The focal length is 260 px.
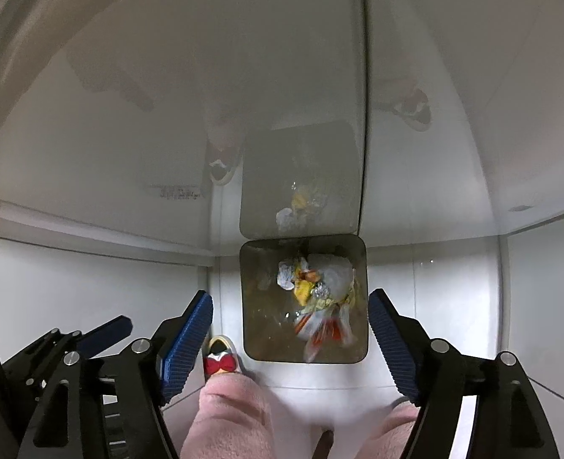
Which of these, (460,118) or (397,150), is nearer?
(460,118)

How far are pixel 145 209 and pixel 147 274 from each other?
1.215ft

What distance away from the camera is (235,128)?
0.100 metres

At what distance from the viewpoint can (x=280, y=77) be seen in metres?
0.071

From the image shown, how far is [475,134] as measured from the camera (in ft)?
0.308

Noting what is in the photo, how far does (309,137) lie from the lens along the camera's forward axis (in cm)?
10.9

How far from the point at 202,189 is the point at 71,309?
373 mm

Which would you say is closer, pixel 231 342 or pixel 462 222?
pixel 462 222

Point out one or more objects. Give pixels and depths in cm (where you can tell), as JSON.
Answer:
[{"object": "glossy white wall", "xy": [162, 78], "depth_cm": 6.5}, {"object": "red-and-white wrapper", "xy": [322, 327]}]

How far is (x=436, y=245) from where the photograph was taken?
24.28 inches

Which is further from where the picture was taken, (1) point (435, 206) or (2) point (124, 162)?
(1) point (435, 206)

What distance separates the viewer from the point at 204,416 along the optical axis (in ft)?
1.451

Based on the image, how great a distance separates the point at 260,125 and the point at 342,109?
33 millimetres

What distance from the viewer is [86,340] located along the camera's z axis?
0.442 ft

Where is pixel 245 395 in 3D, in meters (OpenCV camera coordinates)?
(-0.096, 0.422, 0.561)

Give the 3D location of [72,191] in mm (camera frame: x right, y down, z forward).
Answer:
(-161, -29, 149)

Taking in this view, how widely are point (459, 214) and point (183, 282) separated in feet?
2.066

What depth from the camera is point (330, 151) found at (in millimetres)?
123
